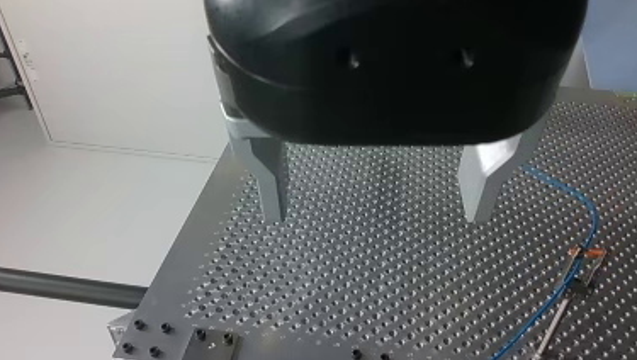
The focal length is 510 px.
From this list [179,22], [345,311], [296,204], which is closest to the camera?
[345,311]

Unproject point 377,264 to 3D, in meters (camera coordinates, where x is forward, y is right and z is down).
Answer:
(0.654, 0.076, 0.107)

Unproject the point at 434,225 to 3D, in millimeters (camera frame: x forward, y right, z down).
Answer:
(710, 160, 63)

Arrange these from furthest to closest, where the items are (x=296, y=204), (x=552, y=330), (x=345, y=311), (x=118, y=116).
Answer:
(x=118, y=116) → (x=296, y=204) → (x=345, y=311) → (x=552, y=330)

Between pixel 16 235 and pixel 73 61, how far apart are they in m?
0.580

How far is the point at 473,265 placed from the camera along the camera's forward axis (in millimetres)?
652

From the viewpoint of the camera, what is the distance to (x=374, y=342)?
565 mm

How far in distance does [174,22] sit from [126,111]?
41.5 cm

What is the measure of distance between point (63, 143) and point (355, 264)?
1.673m

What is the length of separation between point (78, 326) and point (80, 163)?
69.2 cm

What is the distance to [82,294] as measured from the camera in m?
0.658

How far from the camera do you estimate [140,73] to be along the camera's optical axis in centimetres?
170.5

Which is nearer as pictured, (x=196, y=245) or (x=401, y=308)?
(x=401, y=308)

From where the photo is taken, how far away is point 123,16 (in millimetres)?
1584

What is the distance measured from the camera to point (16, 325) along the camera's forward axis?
4.664 feet

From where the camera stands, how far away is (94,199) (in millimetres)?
1742

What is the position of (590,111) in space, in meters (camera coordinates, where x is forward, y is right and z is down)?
(0.950, 0.506, -0.128)

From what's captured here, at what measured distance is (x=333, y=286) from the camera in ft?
2.052

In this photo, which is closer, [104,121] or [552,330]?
[552,330]

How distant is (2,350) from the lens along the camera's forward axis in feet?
4.459

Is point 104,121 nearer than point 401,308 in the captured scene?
No

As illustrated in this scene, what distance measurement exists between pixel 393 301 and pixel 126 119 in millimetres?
1491

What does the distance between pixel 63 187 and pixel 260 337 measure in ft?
4.811
